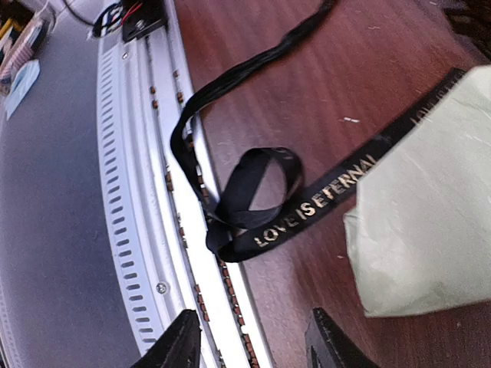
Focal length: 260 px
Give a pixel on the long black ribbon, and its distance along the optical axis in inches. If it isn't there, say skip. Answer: (244, 181), 8.2 inches
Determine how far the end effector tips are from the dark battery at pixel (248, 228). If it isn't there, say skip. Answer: skip
